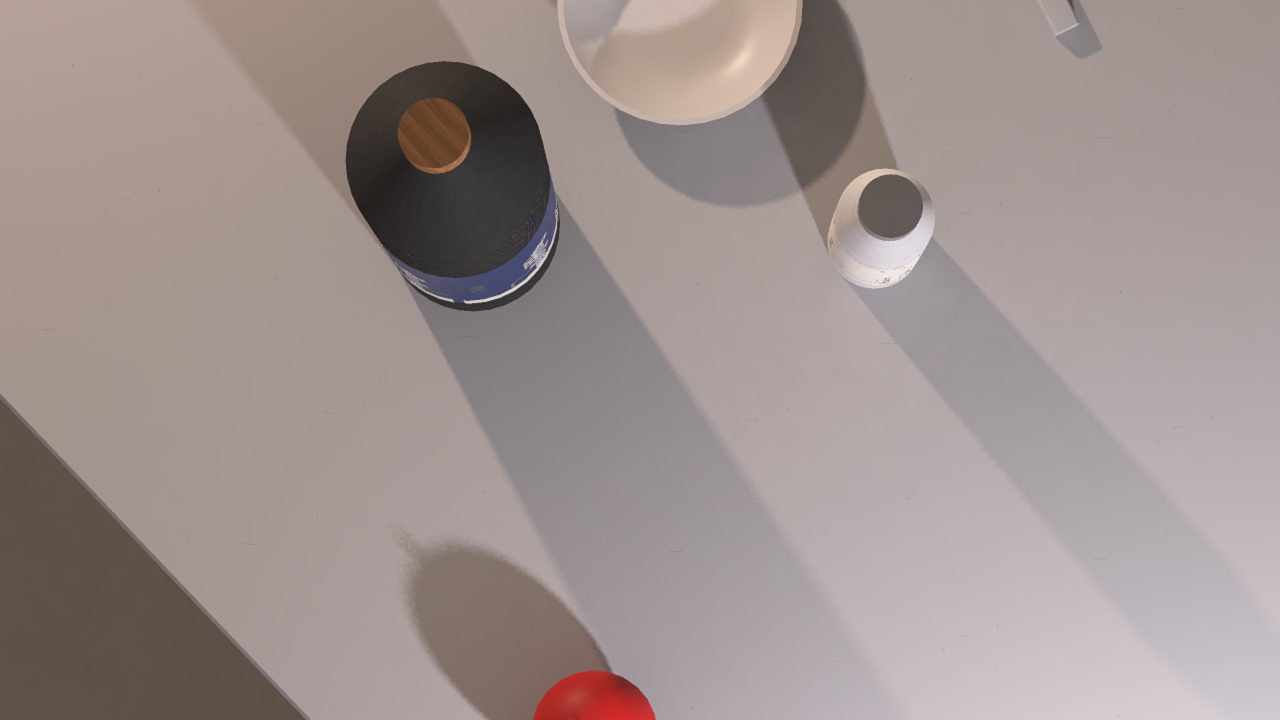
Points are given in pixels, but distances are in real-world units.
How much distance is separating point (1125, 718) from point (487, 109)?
484mm

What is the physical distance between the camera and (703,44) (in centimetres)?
184.3

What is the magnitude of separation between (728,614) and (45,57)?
447 millimetres

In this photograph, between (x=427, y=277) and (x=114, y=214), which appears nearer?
(x=427, y=277)

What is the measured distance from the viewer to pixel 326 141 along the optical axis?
1844 mm

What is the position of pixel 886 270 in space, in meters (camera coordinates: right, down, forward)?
(0.119, -0.043, 1.754)

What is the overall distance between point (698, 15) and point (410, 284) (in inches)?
7.87

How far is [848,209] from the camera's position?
1.73 metres

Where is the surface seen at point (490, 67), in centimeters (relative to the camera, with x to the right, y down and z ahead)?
(-7.6, -14.9, 184.7)

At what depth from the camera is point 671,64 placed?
72.52 inches

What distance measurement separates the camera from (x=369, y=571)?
1.82 m

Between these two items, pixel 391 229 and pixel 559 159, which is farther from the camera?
pixel 559 159

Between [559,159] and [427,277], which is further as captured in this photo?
[559,159]

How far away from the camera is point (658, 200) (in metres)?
1.84

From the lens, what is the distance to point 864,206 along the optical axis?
169.8cm

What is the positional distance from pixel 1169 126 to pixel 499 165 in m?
0.42

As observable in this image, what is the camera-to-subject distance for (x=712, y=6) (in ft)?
6.05
